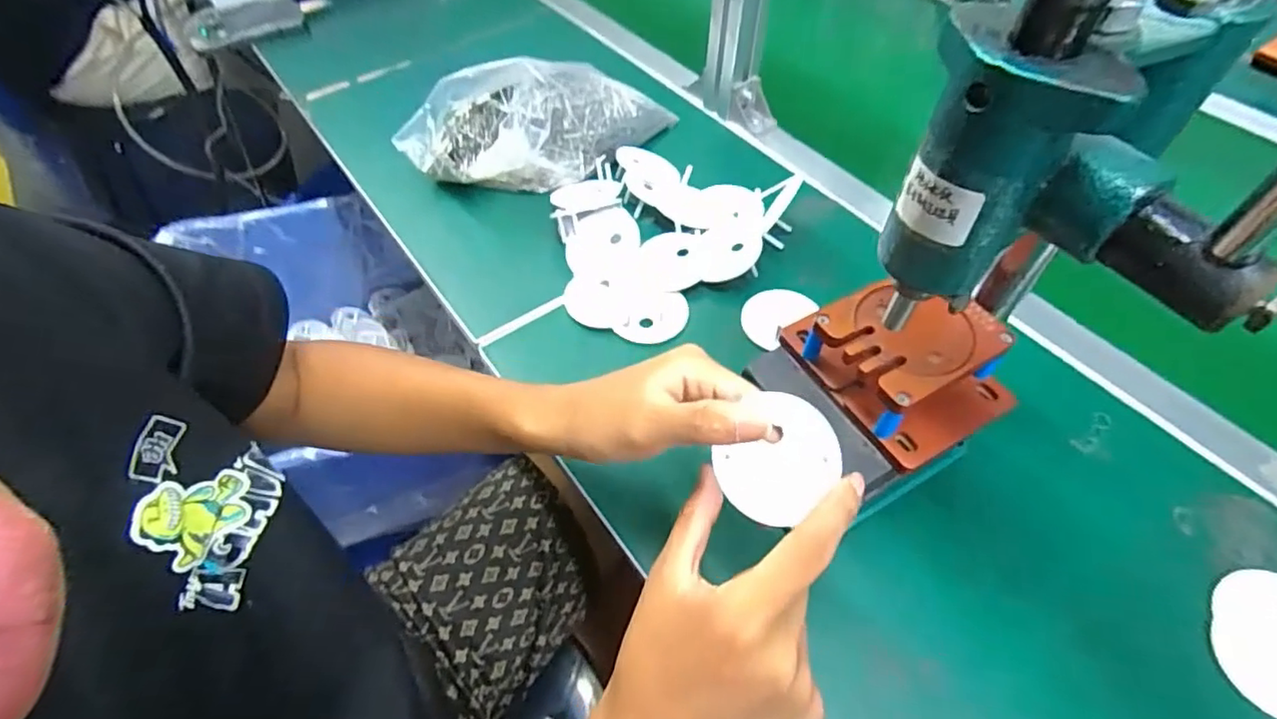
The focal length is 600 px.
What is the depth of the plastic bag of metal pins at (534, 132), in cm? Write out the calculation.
Edges: (427, 96), (674, 125)
Actual span ≈ 23.7 cm
Apparent span = √((674 - 427)² + (125 - 96)²) = 249 px
Depth = focal length · actual span / apparent span = 600 · 23.7 / 249 = 57.1 cm
